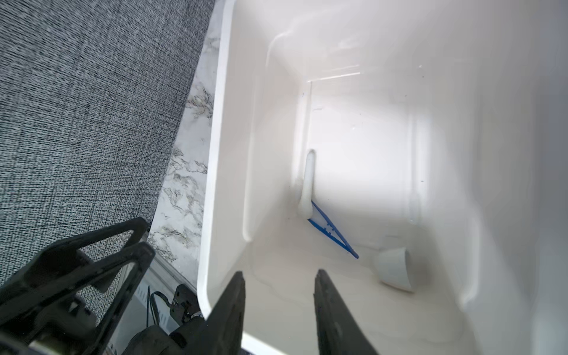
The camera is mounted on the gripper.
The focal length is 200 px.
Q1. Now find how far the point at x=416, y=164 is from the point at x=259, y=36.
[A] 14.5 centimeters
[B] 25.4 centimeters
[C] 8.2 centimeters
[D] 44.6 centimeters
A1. B

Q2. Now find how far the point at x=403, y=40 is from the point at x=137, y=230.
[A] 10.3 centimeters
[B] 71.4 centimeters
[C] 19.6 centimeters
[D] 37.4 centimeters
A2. D

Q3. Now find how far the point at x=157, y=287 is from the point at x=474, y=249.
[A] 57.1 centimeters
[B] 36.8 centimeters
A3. A

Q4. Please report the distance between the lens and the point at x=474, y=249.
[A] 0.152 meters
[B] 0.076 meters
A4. A

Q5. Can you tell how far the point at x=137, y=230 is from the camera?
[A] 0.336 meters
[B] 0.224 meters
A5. B

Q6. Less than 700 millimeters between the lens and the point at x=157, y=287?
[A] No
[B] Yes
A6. B

